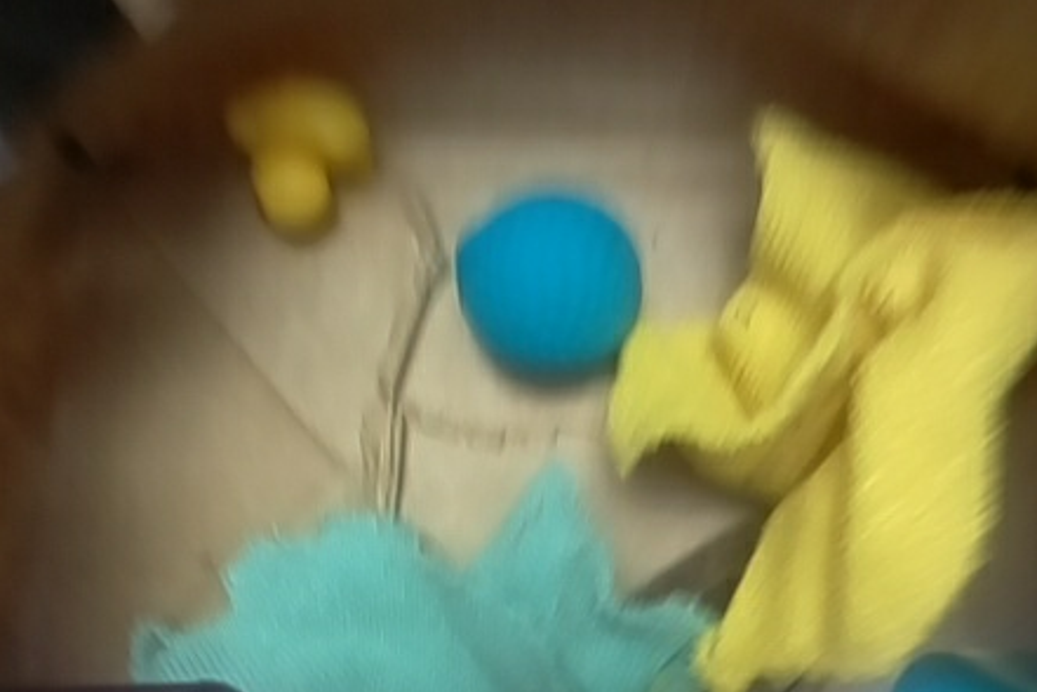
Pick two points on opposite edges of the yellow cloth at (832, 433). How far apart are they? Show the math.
True size ≈ 7.4 cm
Edges: (621, 360), (996, 491)
Size in pixels = √((996 - 621)² + (491 - 360)²) = 397 px
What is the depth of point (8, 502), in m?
0.174
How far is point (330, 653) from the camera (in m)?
0.166
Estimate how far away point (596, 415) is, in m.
0.181
